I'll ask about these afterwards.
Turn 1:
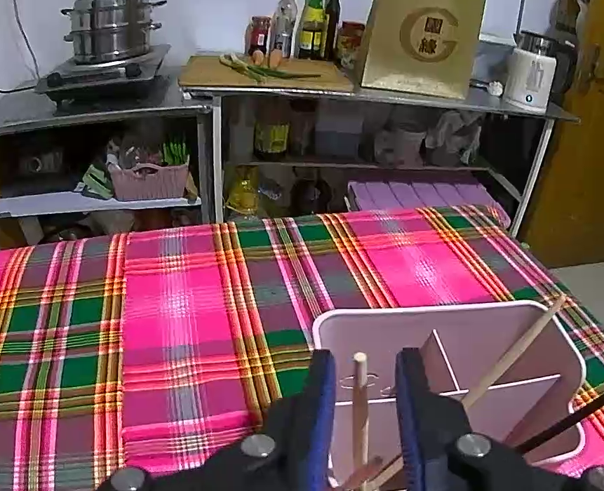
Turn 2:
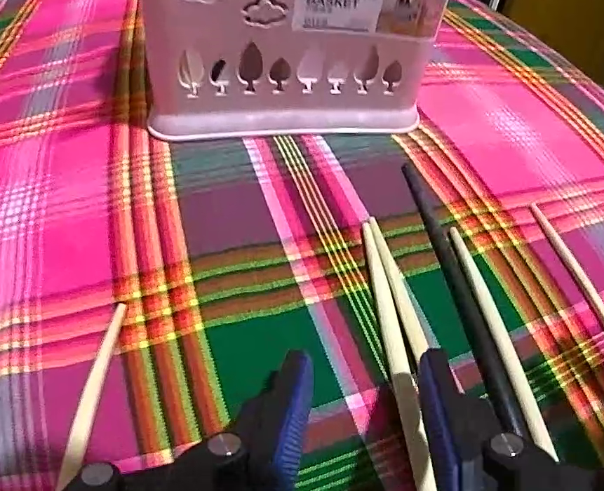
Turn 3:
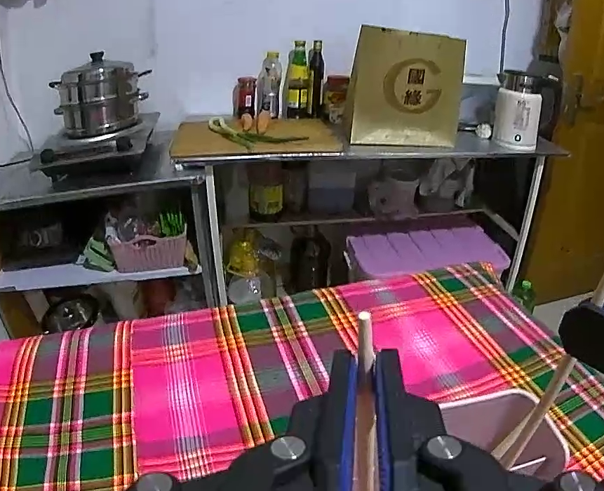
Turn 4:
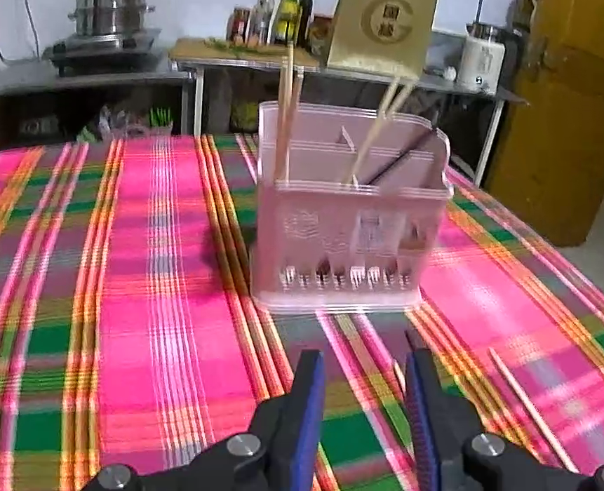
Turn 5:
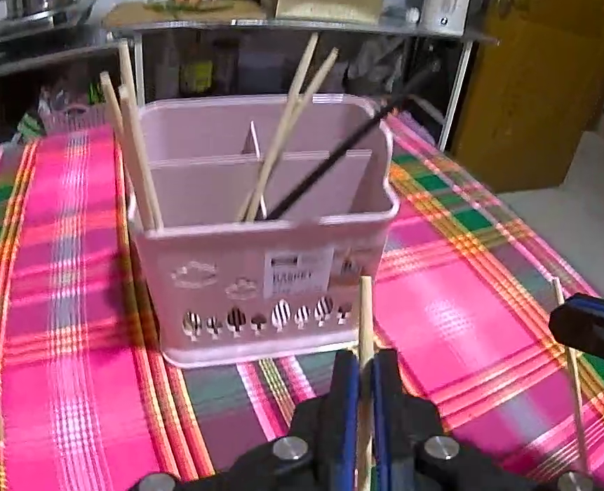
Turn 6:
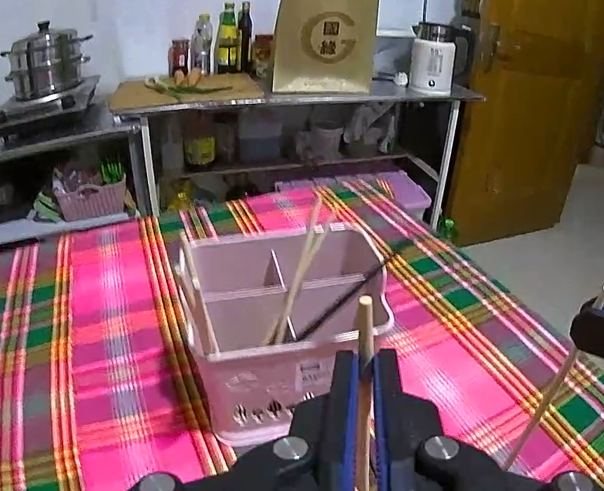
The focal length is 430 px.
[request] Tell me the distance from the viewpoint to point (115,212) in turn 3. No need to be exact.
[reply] 1.12 meters
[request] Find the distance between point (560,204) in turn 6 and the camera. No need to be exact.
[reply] 1.96 meters
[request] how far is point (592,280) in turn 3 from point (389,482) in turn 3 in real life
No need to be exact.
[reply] 2.05 meters
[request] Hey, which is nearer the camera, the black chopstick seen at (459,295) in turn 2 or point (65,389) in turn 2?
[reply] Point (65,389) in turn 2
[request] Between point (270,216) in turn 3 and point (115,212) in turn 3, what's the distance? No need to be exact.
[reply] 0.54 meters
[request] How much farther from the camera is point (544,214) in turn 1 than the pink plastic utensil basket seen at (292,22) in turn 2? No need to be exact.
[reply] 1.27 meters
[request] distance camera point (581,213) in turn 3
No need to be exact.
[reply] 1.42 meters
